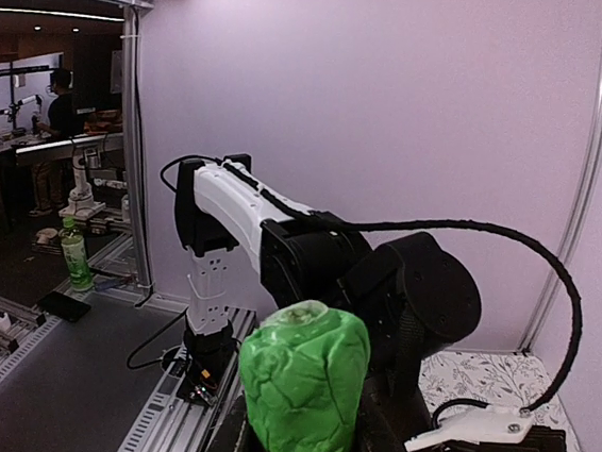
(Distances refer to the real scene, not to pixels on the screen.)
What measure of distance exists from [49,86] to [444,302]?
437.0 centimetres

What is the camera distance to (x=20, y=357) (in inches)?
23.96

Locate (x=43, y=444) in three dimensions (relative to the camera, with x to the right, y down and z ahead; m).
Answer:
(-0.453, 0.387, 0.445)

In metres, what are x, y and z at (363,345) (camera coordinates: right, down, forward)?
(0.014, 0.026, 0.077)

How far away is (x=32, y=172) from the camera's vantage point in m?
2.891

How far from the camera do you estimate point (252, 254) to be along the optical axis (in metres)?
0.310

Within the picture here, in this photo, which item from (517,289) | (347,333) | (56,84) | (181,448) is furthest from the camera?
(56,84)

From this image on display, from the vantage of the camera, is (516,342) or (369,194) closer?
(369,194)

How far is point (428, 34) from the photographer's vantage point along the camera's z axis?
1.918 feet

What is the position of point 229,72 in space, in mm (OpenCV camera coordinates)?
(-141, -300, 659)

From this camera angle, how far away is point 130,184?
2.534 feet

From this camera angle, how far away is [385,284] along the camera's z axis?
199mm

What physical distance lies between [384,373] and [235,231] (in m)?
0.196

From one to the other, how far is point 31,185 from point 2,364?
3440 millimetres

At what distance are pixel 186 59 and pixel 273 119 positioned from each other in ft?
0.730

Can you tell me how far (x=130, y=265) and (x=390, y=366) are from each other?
1012 mm

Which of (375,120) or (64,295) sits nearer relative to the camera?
(375,120)

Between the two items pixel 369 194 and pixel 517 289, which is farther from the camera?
pixel 517 289

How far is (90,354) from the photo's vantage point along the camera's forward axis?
26.48 inches

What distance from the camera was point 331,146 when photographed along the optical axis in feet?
2.285

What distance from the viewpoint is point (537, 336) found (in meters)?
0.779

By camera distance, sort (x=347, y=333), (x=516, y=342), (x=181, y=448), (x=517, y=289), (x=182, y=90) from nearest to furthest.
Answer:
(x=347, y=333) → (x=181, y=448) → (x=182, y=90) → (x=517, y=289) → (x=516, y=342)

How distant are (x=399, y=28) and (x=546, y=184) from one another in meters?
0.456
